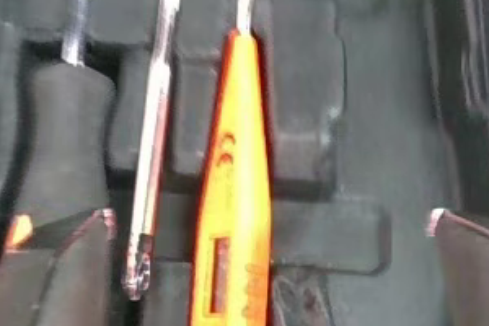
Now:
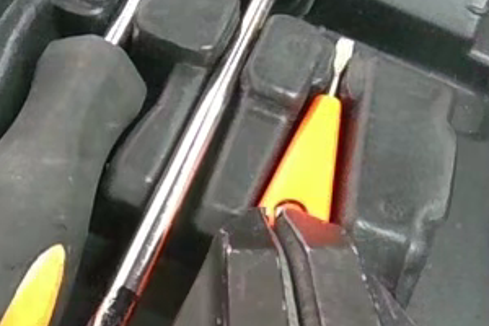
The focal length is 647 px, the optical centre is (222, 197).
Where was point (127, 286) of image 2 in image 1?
[144, 231]
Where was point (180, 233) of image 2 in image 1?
[167, 178]
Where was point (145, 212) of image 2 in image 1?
[137, 176]
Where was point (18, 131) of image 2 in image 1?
[41, 152]
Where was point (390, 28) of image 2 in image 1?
out of view
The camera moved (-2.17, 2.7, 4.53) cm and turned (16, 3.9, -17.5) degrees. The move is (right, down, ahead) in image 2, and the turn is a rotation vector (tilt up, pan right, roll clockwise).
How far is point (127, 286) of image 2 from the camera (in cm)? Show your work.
Same point in image 1: (144, 231)
Lens distortion: small
Corrected for the turn = (144, 231) rotated by (-16, -3.9, 17.5) degrees = (59, 384)
Shift in y = 384 − 286 = 98 px
Pixels from centre = 384 − 197 = 187 px
Depth = (focal length × move down − pixels from centre × move ahead) / shift = (647 × 2.7 − 187 × 4.53) / 98 = (1746.9 − 847.11) / 98 = 899.79 / 98 = 9.2 cm
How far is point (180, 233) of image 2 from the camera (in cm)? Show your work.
Same point in image 1: (167, 178)
Lens distortion: small
Corrected for the turn = (167, 178) rotated by (-16, -3.9, 17.5) degrees = (101, 336)
Shift in y = 336 − 233 = 103 px
Pixels from centre = 336 − 197 = 139 px
Depth = (focal length × move down − pixels from centre × move ahead) / shift = (647 × 2.7 − 139 × 4.53) / 103 = (1746.9 − 629.67) / 103 = 1117.23 / 103 = 10.8 cm
